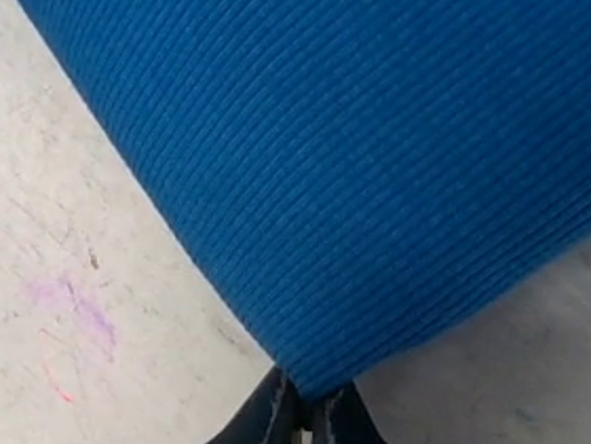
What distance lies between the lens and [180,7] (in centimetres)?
12.7

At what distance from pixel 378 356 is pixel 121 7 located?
0.218 feet

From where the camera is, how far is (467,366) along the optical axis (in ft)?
0.452

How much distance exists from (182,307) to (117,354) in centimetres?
2.2

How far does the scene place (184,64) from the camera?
0.418 ft

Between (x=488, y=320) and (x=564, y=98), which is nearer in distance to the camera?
(x=564, y=98)

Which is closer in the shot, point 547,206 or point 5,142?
point 547,206

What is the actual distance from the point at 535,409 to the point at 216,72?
0.074m

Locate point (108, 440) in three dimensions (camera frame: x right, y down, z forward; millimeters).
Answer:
(-41, 48, 182)

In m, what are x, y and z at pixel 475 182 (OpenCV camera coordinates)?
(0.024, -0.005, 0.110)

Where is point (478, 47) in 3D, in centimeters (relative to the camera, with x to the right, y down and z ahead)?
(2.4, -2.3, 10.9)

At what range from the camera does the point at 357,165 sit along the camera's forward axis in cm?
11.6

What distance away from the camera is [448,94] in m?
0.110

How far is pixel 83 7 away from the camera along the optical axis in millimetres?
137

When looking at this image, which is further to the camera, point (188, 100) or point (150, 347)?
point (150, 347)

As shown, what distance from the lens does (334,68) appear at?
0.116m

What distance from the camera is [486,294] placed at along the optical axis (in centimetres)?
11.5

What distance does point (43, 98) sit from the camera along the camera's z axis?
0.181 meters

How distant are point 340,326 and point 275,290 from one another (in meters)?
0.012

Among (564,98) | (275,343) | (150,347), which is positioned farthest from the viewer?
(150,347)

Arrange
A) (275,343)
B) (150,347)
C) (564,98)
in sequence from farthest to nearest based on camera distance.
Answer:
1. (150,347)
2. (275,343)
3. (564,98)

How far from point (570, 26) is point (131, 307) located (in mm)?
107

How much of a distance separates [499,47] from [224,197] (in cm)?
4.6
